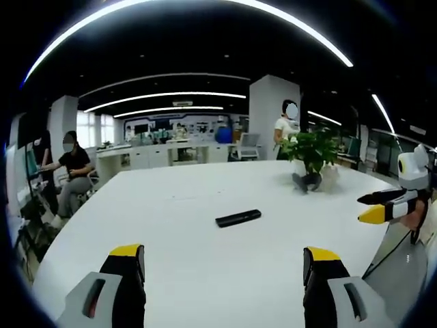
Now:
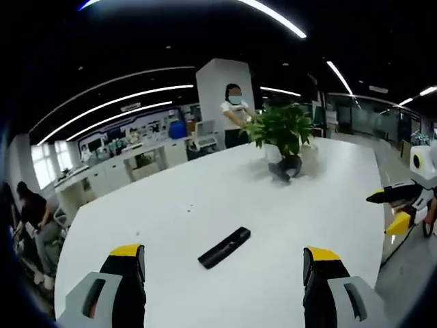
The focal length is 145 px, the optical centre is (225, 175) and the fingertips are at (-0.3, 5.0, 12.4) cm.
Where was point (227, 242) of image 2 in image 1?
[242, 215]
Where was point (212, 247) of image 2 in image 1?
[229, 215]
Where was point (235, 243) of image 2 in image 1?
[247, 217]
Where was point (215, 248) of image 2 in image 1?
[231, 216]
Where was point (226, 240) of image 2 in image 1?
[241, 214]
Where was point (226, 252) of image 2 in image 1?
[239, 221]
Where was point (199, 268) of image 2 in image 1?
[213, 227]
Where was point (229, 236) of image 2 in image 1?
[244, 212]
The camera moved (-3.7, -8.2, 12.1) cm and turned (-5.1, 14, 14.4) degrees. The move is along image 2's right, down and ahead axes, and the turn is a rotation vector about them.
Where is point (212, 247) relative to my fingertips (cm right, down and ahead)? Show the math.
In image 1: (229, 215)
Lens distortion: too large to triangulate
Depth ~ 32.2 cm
Right of the camera ~ -3.1 cm
Down from the camera ~ 17.5 cm
Offset = (right, down, depth) - fingertips = (-3.1, 17.5, 32.2) - (-0.3, 5.0, 12.4) = (-2.8, 12.5, 19.8) cm
Would closing now pinch that exact spot? no
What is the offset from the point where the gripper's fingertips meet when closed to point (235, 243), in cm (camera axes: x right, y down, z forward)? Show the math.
In image 1: (247, 217)
Lens distortion: too large to triangulate
Depth ~ 32.5 cm
Right of the camera ~ 2.4 cm
Down from the camera ~ 16.4 cm
Offset = (right, down, depth) - fingertips = (2.4, 16.4, 32.5) - (-0.3, 5.0, 12.4) = (2.7, 11.4, 20.1) cm
Would closing now pinch that exact spot? no
